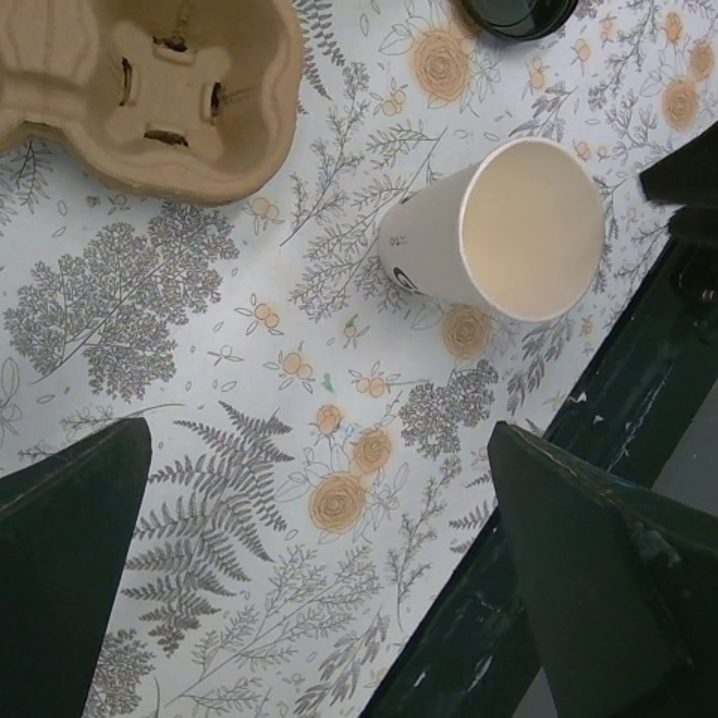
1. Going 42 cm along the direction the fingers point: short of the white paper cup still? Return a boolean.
false
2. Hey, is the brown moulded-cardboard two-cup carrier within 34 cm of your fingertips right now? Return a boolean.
true
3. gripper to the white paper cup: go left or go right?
right
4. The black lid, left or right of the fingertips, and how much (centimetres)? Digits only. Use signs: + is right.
12.8
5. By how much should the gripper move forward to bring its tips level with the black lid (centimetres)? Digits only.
34.1
